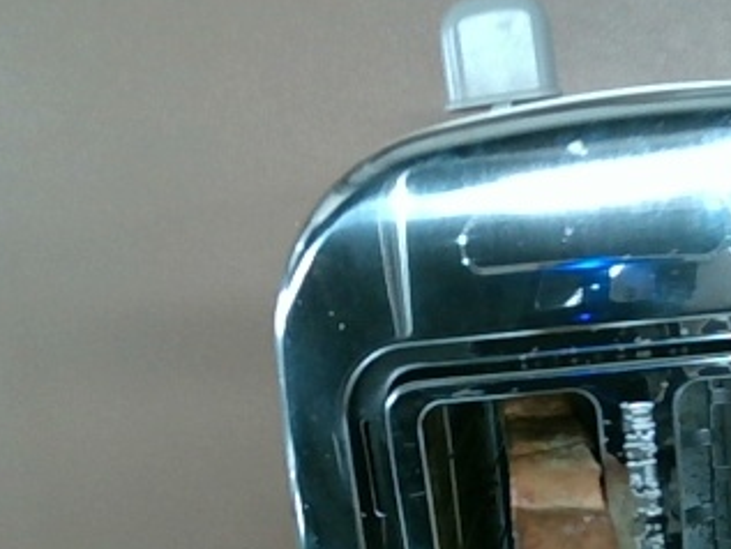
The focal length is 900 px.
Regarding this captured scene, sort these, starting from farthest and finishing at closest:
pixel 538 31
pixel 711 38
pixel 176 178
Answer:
pixel 176 178
pixel 711 38
pixel 538 31

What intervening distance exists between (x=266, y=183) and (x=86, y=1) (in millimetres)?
98

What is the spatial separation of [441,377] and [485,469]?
0.024 m

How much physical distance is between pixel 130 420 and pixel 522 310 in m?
0.268

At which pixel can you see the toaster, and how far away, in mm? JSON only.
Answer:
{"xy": [653, 527], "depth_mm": 170}

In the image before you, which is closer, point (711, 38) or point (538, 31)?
point (538, 31)

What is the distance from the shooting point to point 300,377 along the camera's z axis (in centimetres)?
18.3

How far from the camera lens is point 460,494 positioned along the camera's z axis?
183 millimetres

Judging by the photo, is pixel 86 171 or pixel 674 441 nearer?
pixel 674 441

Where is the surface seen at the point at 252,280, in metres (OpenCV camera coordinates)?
(-0.045, 0.003, 0.377)

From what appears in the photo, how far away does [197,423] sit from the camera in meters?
0.390

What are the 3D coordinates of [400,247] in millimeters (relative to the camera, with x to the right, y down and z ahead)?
(7, -5, 175)

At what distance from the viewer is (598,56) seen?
0.337 m

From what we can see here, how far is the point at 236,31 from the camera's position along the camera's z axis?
0.368 m

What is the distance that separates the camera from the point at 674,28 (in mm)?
330

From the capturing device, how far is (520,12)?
220mm

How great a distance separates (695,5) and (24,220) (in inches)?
11.04

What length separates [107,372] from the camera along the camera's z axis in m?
0.397
